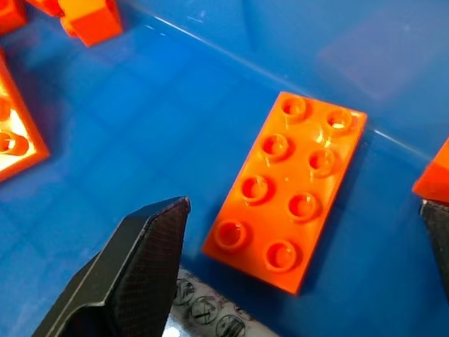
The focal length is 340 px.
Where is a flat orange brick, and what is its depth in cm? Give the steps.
Pixel: (289, 192)
Endpoints: (248, 273), (319, 100)
Apparent size = sqrt((319 - 248)**2 + (273 - 100)**2) = 187 px
Actual size ~ 6.1 cm
Depth = focal length * actual size / apparent size = 340 * 6.1 / 187 = 11.1 cm
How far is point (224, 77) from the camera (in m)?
0.140
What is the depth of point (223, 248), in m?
0.099
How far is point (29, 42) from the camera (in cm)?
16.8
